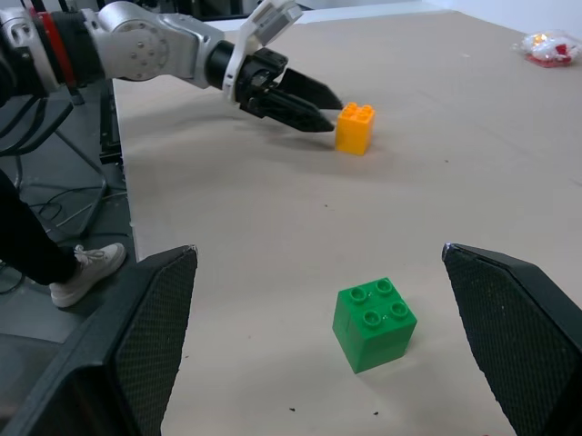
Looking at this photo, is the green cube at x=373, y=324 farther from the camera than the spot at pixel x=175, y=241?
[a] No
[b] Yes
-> [a]
